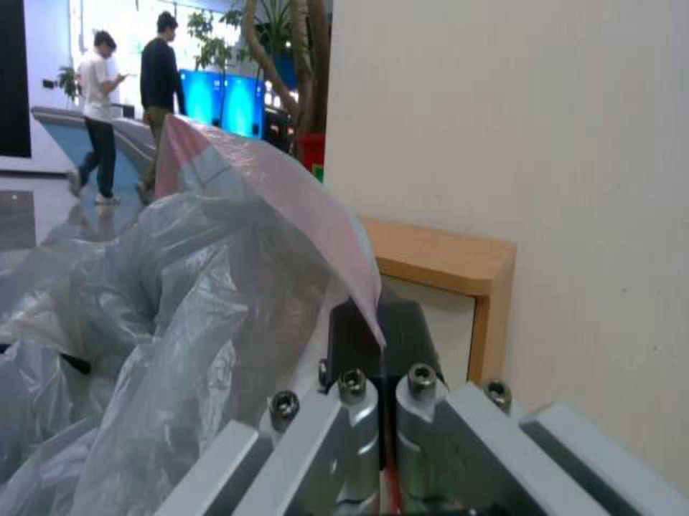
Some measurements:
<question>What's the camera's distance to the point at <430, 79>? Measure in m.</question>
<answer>0.693 m</answer>
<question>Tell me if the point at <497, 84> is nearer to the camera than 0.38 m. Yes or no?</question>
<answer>no</answer>
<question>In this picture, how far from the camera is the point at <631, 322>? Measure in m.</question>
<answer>0.585 m</answer>
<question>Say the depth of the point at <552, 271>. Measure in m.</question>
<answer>0.631 m</answer>
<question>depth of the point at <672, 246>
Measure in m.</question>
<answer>0.550 m</answer>
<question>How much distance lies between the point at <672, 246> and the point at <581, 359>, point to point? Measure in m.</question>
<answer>0.192 m</answer>
